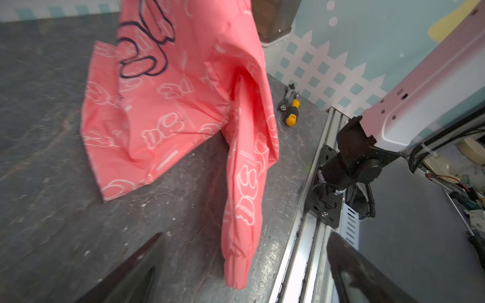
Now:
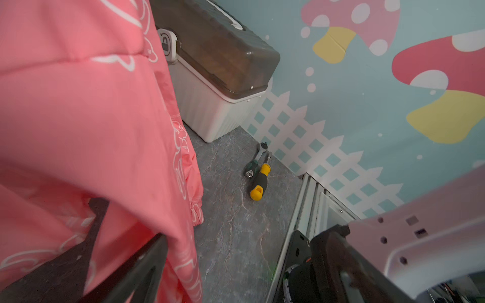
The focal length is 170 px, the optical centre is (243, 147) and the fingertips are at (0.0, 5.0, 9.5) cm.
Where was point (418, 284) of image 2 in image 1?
[405, 133]
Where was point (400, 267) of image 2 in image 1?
[391, 122]
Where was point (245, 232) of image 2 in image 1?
[286, 146]
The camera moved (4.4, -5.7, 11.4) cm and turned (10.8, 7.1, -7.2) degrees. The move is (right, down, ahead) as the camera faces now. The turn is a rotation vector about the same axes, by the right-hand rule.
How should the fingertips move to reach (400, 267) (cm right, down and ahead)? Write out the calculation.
Same point in image 1: (391, 122)
Lens distortion: small, but non-square pixels can throw off triangulation
Depth ≈ 14.8 cm
Right of the camera ≈ 13.7 cm
Down from the camera ≈ 9.8 cm
From the fingertips = (right, down, depth) − fingertips = (13.7, 9.8, 14.8) − (0.0, 5.0, 9.5) = (13.7, 4.8, 5.3) cm
Is that point where the fingertips would close? no
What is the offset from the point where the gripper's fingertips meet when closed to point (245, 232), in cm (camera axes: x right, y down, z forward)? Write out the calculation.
Same point in image 1: (286, 146)
Lens distortion: small, but non-square pixels can throw off triangulation
Depth ≈ 30.3 cm
Right of the camera ≈ 0.4 cm
Down from the camera ≈ 14.3 cm
From the fingertips = (right, down, depth) − fingertips = (0.4, 14.3, 30.3) − (0.0, 5.0, 9.5) = (0.4, 9.3, 20.8) cm
Is that point where the fingertips would close? no
